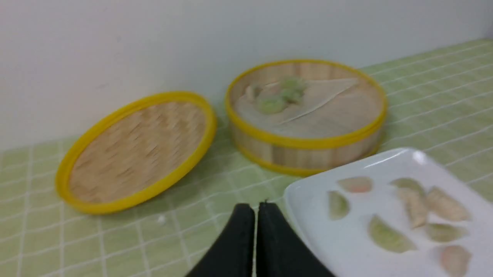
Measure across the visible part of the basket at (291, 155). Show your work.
Real span ≈ 23.2 cm
Opposite edges: (229, 117), (384, 117)
Apparent span = 384 - 229 = 155 px
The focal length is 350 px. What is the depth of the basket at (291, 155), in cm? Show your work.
Distance = focal length * real span / apparent span = 350 * 23.2 / 155 = 52.4 cm
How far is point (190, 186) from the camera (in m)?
0.514
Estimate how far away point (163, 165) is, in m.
0.496
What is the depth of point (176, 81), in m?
0.643
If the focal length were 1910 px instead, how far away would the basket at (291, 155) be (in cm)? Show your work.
Distance = focal length * real span / apparent span = 1910 * 23.2 / 155 = 285.9 cm
